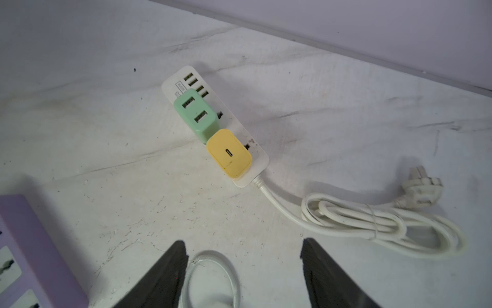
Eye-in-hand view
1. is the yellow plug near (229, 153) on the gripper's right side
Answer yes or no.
No
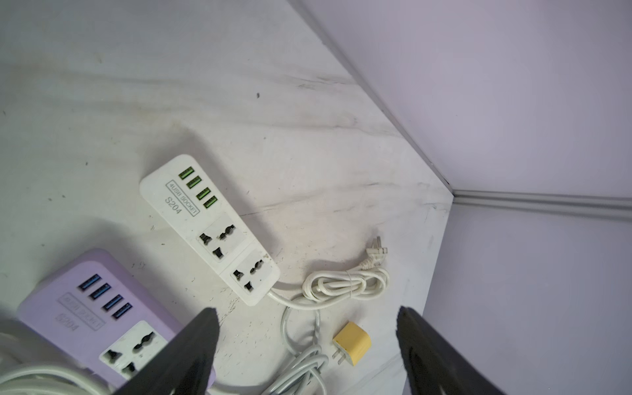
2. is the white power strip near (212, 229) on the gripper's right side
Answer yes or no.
No
